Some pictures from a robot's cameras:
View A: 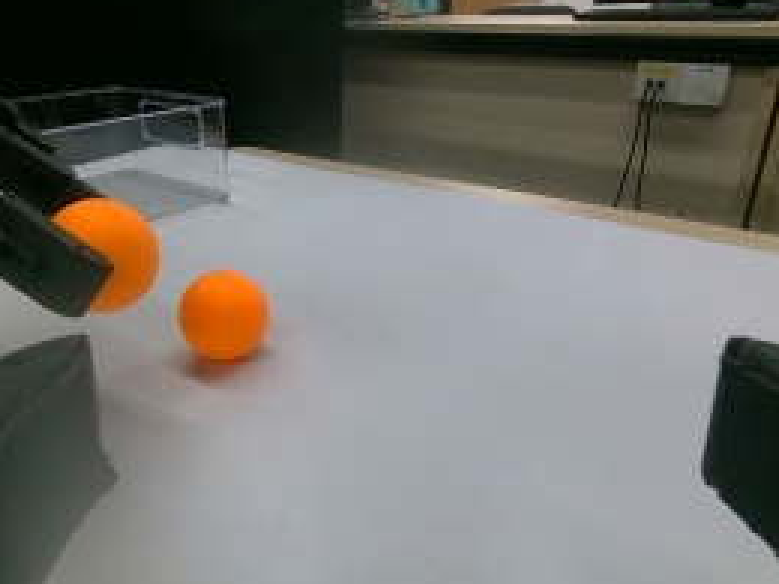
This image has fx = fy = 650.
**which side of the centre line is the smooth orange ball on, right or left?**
Left

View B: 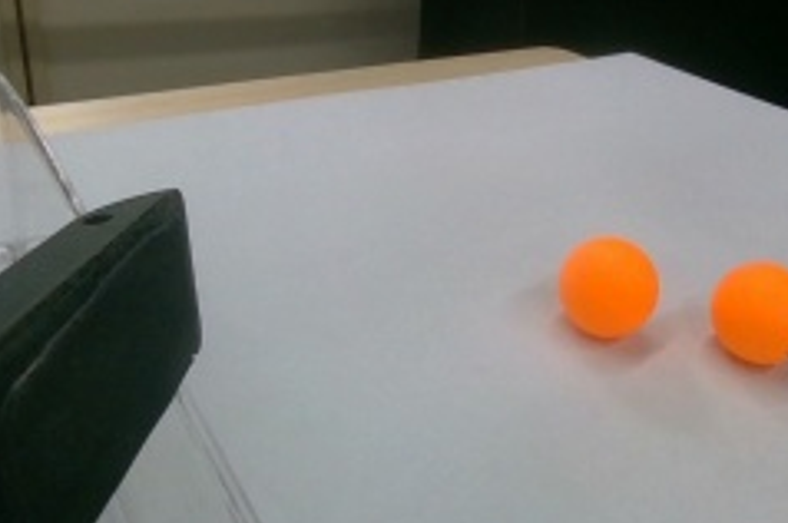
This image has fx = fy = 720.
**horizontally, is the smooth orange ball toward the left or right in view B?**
Right

